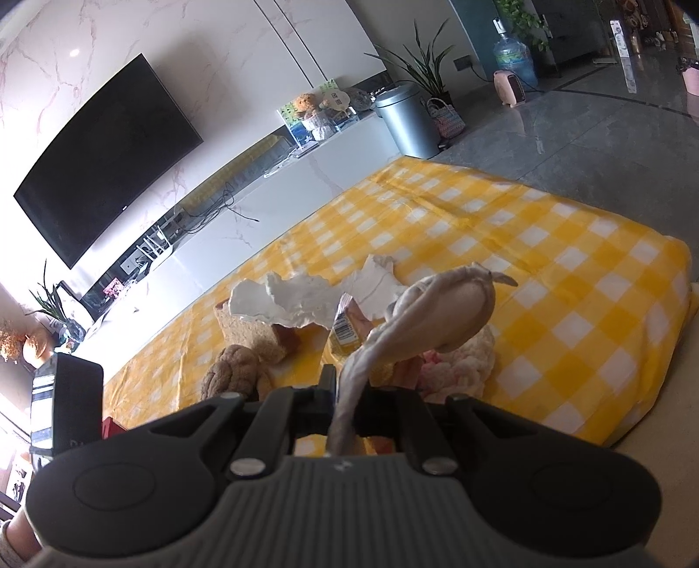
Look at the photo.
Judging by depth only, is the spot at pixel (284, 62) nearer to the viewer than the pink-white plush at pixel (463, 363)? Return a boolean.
false
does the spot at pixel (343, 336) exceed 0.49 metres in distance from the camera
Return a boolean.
false
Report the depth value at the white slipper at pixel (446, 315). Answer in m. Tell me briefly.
Roughly 0.099 metres from the viewpoint.
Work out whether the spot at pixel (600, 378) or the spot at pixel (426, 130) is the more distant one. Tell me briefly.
The spot at pixel (426, 130) is more distant.
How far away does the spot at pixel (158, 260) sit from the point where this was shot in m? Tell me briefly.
Looks like 1.639 metres.
